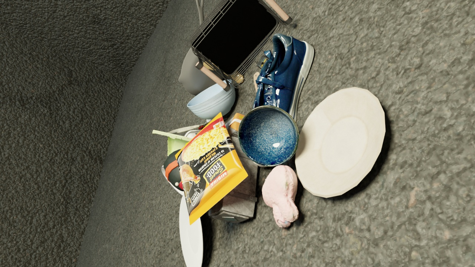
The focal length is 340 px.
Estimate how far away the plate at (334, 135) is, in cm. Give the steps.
Edge pixels: (340, 89), (340, 195)
Physical size parallel to the image plane ≈ 17.5 cm
Size in pixels = 195 − 89 = 106 px
Distance from the camera = focal length × physical size ÷ size in pixels = 340 × 17.5 ÷ 106 = 56.1 cm
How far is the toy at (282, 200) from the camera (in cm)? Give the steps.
Edge pixels: (280, 164), (283, 227)
Physical size parallel to the image plane ≈ 11.5 cm
Size in pixels = √((283 − 280)² + (227 − 164)²) = 63 px
Distance from the camera = focal length × physical size ÷ size in pixels = 340 × 11.5 ÷ 63 = 62.1 cm
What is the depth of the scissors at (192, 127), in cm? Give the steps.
Edge pixels: (169, 133), (211, 120)
Physical size parallel to the image plane ≈ 13.5 cm
Size in pixels = √((211 − 169)² + (133 − 120)²) = 44 px
Distance from the camera = focal length × physical size ÷ size in pixels = 340 × 13.5 ÷ 44 = 104.3 cm
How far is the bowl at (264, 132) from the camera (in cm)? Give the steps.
Edge pixels: (268, 105), (268, 166)
Physical size parallel to the image plane ≈ 11.6 cm
Size in pixels = 166 − 105 = 61 px
Distance from the camera = focal length × physical size ÷ size in pixels = 340 × 11.6 ÷ 61 = 64.7 cm
